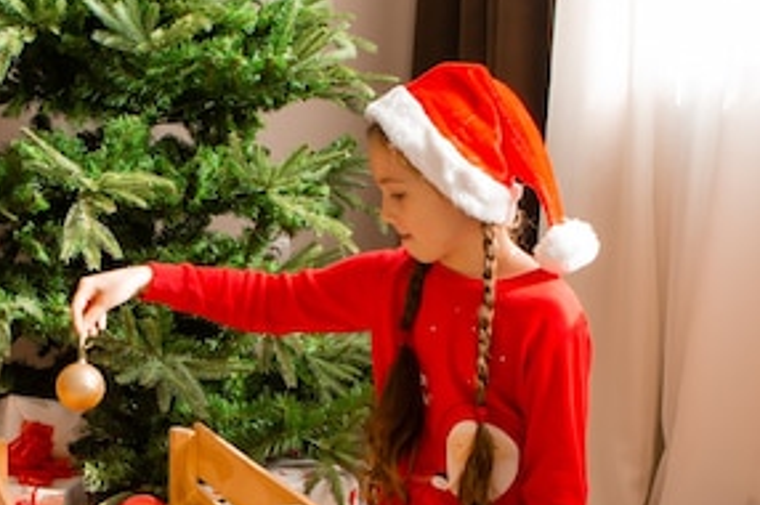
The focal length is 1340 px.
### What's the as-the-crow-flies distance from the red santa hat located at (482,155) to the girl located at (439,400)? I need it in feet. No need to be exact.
about 1 foot

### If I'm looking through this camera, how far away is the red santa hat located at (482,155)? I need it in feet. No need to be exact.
about 5 feet

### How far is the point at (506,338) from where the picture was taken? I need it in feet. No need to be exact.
about 5 feet

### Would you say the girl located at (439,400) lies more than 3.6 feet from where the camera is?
yes

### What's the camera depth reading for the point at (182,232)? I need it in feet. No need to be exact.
about 7 feet

